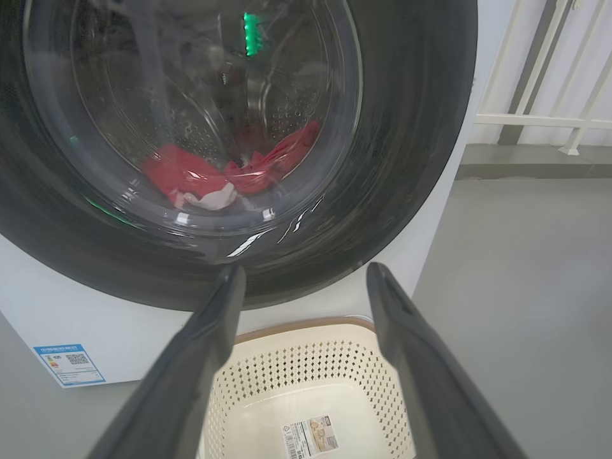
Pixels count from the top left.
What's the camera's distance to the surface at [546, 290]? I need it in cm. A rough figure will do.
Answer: 78 centimeters
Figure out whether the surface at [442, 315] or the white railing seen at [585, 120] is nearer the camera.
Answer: the surface at [442, 315]
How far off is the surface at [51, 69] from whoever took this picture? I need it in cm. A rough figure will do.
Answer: 27 centimeters
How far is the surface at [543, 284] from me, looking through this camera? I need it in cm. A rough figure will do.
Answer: 80 centimeters
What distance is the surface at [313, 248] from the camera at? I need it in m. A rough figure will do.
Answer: 0.37 meters
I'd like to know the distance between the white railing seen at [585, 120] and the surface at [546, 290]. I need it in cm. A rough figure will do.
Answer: 112 centimeters
